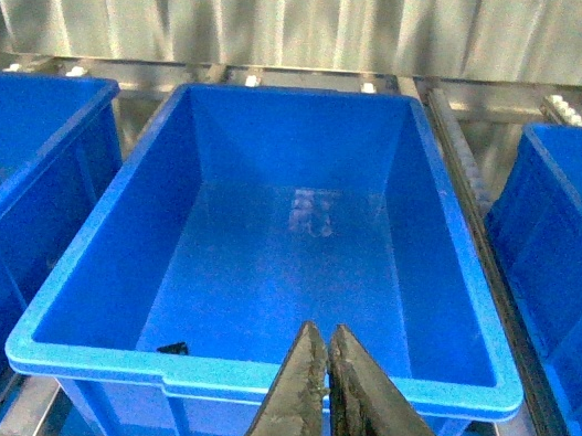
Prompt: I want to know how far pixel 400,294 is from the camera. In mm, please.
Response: 565 mm.

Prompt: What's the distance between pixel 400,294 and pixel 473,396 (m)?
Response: 0.291 m.

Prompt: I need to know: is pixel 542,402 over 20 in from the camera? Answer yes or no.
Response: No.

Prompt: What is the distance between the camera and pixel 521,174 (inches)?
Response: 23.1 in.

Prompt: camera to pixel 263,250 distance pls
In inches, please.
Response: 24.5 in.

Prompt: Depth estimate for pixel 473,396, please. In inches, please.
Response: 10.8 in.

